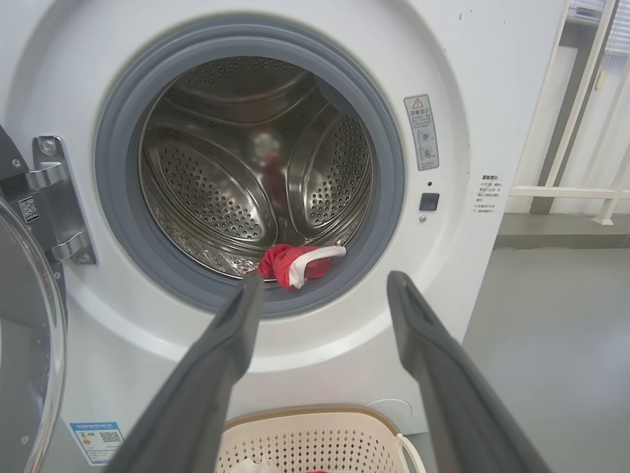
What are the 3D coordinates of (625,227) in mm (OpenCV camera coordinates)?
(1533, -47, 1483)

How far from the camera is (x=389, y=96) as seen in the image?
0.34 meters

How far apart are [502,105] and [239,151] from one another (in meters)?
0.51

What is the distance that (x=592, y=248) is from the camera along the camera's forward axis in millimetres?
1413

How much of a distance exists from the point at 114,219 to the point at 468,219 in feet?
1.34

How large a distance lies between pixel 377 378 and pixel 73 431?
0.46 m

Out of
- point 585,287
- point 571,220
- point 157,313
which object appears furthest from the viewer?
point 571,220

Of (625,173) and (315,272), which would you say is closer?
(315,272)

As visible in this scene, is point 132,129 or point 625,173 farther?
point 625,173

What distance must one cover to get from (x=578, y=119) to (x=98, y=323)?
6.322 ft

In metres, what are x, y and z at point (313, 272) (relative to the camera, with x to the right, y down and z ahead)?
(-0.001, 0.049, 0.429)

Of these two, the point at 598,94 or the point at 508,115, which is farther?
the point at 598,94

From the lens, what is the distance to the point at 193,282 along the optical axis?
0.41 metres

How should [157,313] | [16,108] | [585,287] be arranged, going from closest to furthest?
[16,108]
[157,313]
[585,287]

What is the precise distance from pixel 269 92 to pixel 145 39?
0.35 m

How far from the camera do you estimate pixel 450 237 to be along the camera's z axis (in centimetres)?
39.9

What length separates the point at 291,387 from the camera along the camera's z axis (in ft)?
1.54

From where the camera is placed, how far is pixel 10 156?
270 millimetres

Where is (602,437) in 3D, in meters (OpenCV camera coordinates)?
(0.587, 0.408, 0.586)

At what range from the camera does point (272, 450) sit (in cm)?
49.3

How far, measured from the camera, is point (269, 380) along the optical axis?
0.46 m

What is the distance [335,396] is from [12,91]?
0.53m

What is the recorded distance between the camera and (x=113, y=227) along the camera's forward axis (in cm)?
35.8
